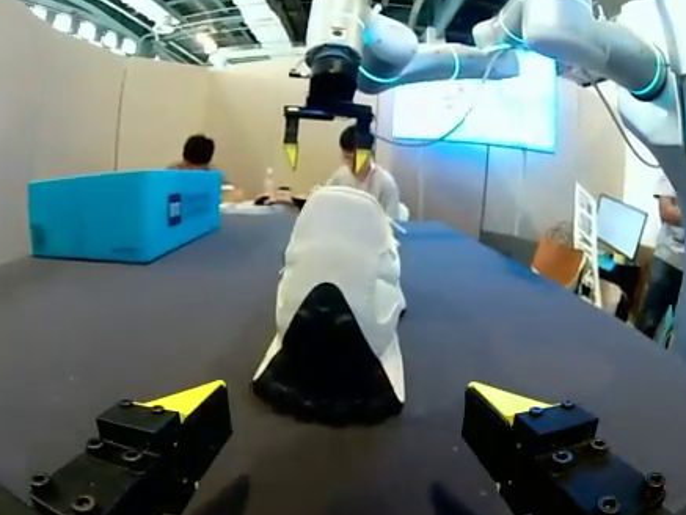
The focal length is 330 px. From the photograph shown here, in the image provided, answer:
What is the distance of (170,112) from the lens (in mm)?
2237

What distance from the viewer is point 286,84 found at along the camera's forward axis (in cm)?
230.8

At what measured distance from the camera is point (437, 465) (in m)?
0.14

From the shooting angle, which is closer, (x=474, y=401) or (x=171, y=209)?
(x=474, y=401)

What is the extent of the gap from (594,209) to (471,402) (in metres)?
2.85

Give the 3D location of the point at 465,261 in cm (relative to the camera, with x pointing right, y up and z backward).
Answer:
(22.2, -0.7, -57.6)

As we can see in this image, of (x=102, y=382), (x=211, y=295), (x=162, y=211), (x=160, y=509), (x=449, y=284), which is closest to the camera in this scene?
(x=160, y=509)

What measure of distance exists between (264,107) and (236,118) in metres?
0.26

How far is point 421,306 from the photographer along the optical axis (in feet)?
1.15

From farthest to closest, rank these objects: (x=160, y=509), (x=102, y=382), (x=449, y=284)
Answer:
1. (x=449, y=284)
2. (x=102, y=382)
3. (x=160, y=509)

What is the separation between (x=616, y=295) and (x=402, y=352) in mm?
2415

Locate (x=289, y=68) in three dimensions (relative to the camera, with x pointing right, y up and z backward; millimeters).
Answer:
(-423, 1482, -2281)

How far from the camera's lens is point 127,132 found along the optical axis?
1992mm

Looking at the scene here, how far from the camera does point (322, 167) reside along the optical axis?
2.36 metres

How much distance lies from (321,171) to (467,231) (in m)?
1.12

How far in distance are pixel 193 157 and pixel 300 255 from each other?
2114 millimetres

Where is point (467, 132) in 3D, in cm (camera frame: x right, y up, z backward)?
(75.6, 76.7, -183.4)

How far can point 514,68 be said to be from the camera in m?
0.69

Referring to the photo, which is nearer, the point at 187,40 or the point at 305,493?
the point at 305,493

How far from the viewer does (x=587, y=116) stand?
1965 mm

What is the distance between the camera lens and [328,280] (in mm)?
156

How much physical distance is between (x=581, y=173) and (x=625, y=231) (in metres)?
0.58

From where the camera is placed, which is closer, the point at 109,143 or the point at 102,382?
the point at 102,382
